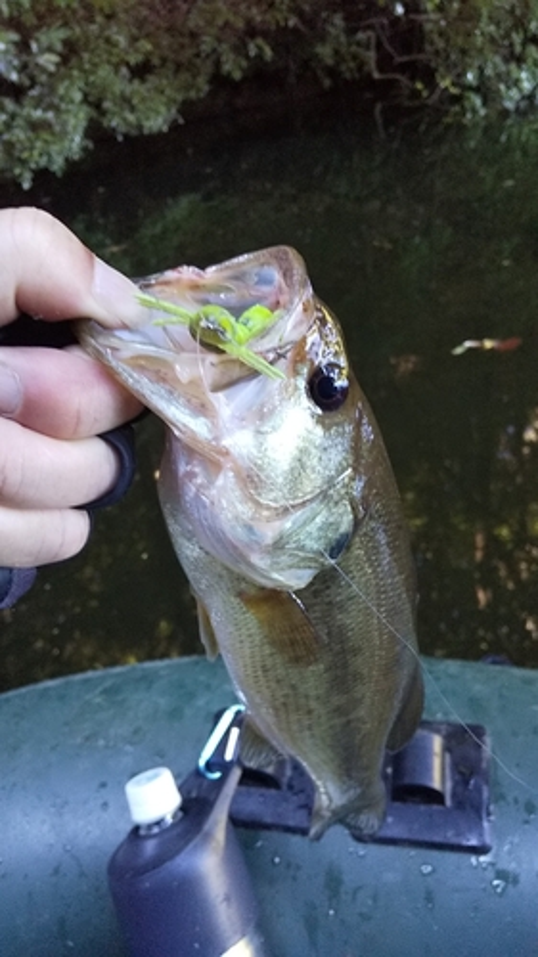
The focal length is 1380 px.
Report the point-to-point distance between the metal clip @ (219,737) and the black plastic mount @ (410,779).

0.121 m

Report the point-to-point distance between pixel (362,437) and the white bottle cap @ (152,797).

0.232 m

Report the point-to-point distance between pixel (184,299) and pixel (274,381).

0.069 m

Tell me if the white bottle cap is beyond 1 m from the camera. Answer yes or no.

no

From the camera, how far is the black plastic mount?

0.834 m

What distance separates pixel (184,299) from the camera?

0.640 m

